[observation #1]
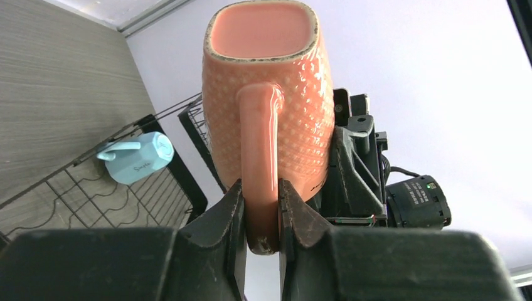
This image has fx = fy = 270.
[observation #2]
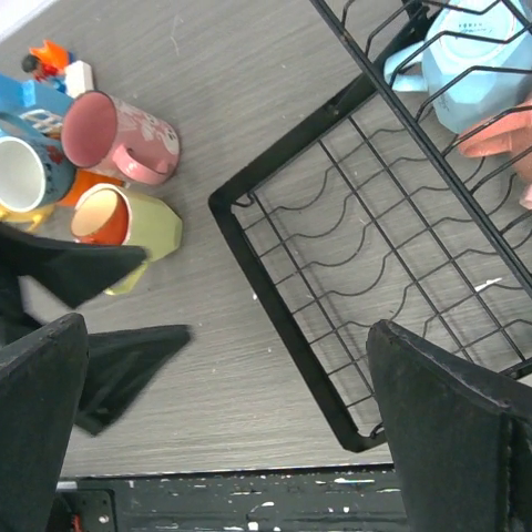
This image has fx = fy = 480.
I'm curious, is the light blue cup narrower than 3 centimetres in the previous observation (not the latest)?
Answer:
No.
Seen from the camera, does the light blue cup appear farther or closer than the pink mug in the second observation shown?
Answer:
Closer.
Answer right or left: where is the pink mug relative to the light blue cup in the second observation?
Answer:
Left.
